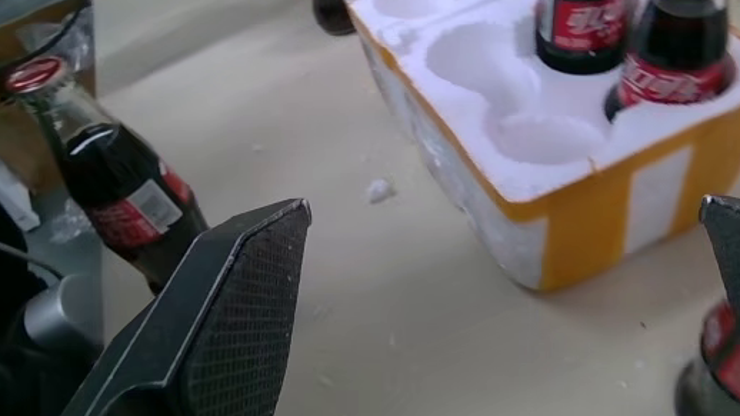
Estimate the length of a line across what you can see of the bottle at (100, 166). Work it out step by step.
True span ≈ 4.7 cm
Opposite edges: (70, 197), (134, 134)
Span in the image = √((134 − 70)² + (197 − 134)²) = 90 px
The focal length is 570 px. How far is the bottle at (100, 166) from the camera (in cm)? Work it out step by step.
Distance from the camera = focal length × true span ÷ span in the image = 570 × 4.7 ÷ 90 = 29.8 cm
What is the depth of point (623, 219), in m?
0.300
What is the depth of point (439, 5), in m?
0.434
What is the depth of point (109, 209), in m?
0.297
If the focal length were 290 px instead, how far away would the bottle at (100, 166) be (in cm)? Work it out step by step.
Distance from the camera = focal length × true span ÷ span in the image = 290 × 4.7 ÷ 90 = 15.1 cm
